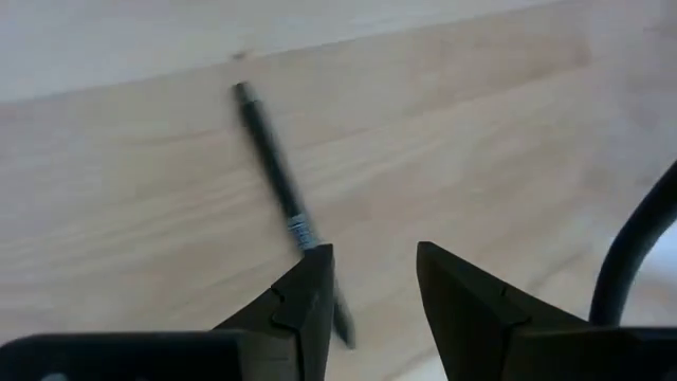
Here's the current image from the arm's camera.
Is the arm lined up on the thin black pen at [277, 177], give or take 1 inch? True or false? False
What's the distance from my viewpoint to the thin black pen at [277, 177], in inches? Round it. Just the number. 7
